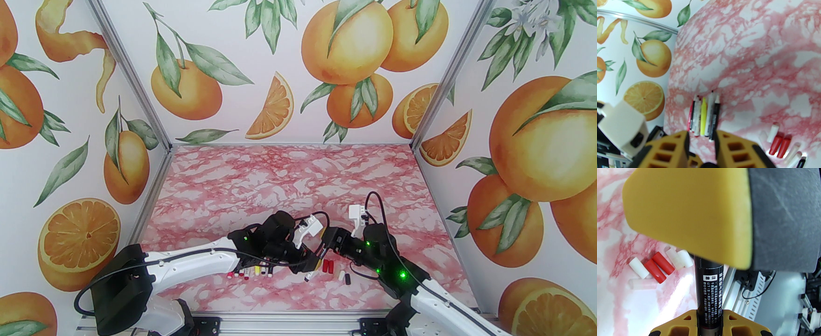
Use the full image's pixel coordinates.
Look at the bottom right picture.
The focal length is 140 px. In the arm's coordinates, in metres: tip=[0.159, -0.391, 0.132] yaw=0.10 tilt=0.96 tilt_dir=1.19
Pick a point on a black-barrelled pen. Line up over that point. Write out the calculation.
Black-barrelled pen: at (709, 285)
Spot straight below the gripper: (656, 301)
Error right in the image ≈ -0.015 m, ignoring height (the point only appears right of the landing spot because of the viewpoint)
Error up in the image ≈ 0.018 m
Image right, in the arm's axes = (cos(yaw), sin(yaw)) = (cos(0.10), sin(0.10)) = (0.995, 0.100)
Image up, in the arm's axes = (-sin(yaw), cos(yaw)) = (-0.100, 0.995)
Move = error right × image right + error up × image up = -0.015 × (0.995, 0.100) + 0.018 × (-0.100, 0.995) = (-0.017, 0.016) m
Target = tip + move = (0.159, -0.391) + (-0.017, 0.016) = (0.142, -0.375) m
Distance to move = √((-0.017)² + 0.016²) = 0.023 m
Lined up before moving (within 0.02 m)? 0.023 ≥ 0.02, so no
